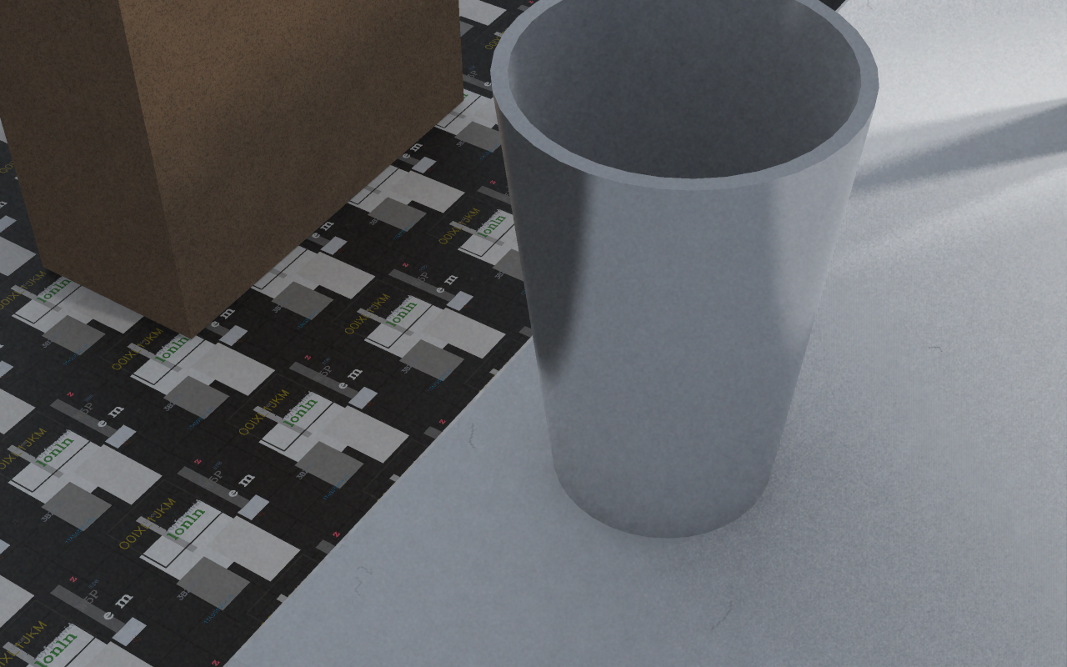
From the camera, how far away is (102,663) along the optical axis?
1.450m

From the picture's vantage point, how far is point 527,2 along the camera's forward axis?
7.191 ft

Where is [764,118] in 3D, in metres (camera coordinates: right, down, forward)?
(0.044, -0.041, 0.323)

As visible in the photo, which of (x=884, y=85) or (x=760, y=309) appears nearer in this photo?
(x=760, y=309)

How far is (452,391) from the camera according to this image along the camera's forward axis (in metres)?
1.681

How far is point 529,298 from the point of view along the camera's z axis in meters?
0.315

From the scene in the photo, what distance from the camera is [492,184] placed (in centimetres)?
191.8

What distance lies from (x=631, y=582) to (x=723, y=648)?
0.023m

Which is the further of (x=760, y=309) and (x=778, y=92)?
(x=778, y=92)

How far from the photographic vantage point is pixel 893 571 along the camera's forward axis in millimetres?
334

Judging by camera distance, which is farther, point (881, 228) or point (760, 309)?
point (881, 228)

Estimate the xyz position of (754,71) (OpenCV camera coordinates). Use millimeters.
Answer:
(42, -50, 318)

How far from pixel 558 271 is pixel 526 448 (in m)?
0.075

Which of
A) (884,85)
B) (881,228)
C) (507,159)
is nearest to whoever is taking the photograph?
(507,159)

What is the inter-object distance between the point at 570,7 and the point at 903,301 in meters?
0.125

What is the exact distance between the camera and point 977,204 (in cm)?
41.5

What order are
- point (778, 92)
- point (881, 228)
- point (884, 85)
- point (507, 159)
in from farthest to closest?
point (884, 85) → point (881, 228) → point (778, 92) → point (507, 159)

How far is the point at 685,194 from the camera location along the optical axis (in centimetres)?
26.7

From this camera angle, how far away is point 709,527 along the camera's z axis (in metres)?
0.340

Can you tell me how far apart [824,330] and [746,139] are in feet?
0.236

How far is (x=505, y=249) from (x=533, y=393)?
1469mm

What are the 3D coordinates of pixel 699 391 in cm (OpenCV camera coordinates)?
(3.0, 1.0, 30.5)

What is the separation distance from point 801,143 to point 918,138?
129 mm
